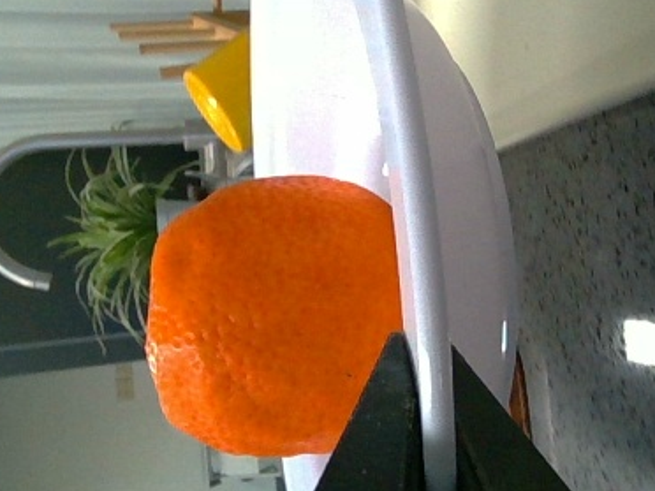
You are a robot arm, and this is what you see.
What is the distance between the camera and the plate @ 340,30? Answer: That's 19 centimetres.
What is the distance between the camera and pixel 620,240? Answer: That's 21 centimetres.
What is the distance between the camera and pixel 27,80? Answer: That's 111 centimetres.
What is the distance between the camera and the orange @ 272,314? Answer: That's 15 centimetres.
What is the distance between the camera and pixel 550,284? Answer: That's 26 centimetres.
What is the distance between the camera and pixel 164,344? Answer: That's 15 centimetres.
